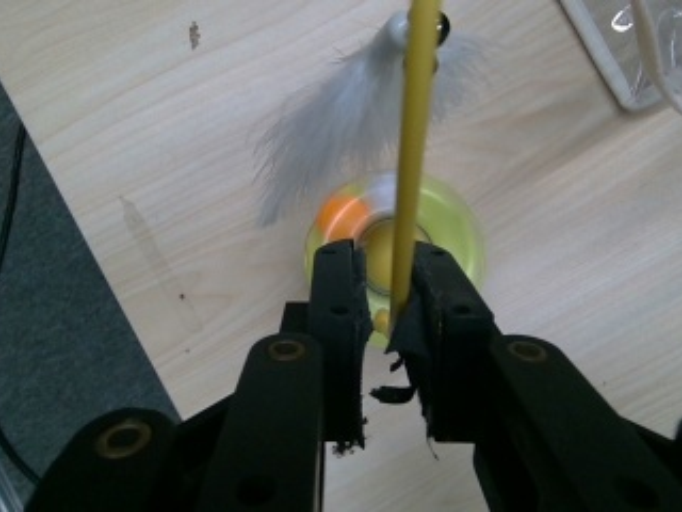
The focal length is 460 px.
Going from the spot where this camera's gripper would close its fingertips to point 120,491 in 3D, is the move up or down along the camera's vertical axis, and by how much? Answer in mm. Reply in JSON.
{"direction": "down", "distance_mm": 18}

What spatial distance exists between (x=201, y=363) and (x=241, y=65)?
0.583 feet

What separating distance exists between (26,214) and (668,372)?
1.04 meters

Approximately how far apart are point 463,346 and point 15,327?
1078 mm

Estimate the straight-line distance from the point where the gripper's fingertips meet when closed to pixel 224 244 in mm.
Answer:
178

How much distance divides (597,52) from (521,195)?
0.313 ft

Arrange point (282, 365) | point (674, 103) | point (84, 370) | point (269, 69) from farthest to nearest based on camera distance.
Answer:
point (84, 370), point (269, 69), point (674, 103), point (282, 365)

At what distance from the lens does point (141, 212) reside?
0.890 ft

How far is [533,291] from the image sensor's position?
0.28m

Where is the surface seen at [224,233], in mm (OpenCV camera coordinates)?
(-68, -13, 273)

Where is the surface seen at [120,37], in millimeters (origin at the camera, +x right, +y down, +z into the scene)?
(-129, -128, 269)

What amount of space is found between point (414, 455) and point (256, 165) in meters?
0.20

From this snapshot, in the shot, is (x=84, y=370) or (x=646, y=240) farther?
(x=84, y=370)

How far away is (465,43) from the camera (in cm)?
27.4

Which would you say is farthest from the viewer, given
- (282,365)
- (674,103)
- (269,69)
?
(269,69)

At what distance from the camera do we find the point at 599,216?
0.914ft

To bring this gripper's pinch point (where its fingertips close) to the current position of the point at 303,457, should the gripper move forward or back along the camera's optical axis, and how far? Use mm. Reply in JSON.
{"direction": "back", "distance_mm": 62}

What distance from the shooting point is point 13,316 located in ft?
2.99

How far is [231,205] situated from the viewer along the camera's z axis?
0.27m

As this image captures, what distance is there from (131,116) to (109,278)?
9.6cm

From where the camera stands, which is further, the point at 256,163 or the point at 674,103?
the point at 256,163

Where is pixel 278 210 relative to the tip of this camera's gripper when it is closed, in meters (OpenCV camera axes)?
(-0.046, -0.035, 0.160)

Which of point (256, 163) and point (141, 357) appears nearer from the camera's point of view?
point (256, 163)

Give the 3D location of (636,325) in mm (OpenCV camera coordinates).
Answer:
(180, 42, 280)

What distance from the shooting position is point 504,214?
0.28 meters

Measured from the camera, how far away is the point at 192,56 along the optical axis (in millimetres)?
270

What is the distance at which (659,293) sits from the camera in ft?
0.92
